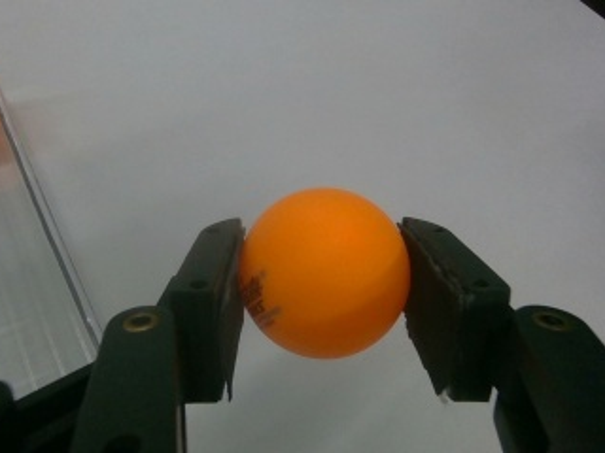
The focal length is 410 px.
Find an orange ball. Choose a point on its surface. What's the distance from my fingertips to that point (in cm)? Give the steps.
Where the fingertips would meet: pixel (316, 253), depth ~ 11.4 cm
Orange ball: pixel (324, 259), depth ~ 7.0 cm
Ahead = object depth - fingertip depth = 7.0 - 11.4 = -4.4 cm
Right of the fingertips ~ -0.2 cm
Down from the fingertips ~ -0.2 cm
Straight-line distance = sqrt(ahead**2 + right**2 + down**2) = sqrt((-4.4)**2 + (-0.2)**2 + (-0.2)**2) = 4.4 cm
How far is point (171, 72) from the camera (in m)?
0.261
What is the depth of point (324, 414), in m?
0.180
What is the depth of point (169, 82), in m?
0.257
